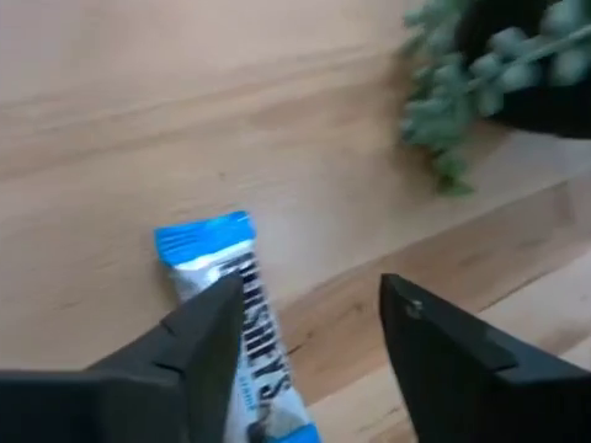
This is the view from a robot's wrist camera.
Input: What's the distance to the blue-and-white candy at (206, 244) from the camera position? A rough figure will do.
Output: About 13 cm
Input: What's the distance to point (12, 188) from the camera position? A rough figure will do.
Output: About 11 cm
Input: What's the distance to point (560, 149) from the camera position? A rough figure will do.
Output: About 22 cm
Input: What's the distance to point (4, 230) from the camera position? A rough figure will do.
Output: About 11 cm
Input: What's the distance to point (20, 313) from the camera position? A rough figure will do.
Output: About 11 cm
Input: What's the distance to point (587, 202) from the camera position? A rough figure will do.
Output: About 23 cm
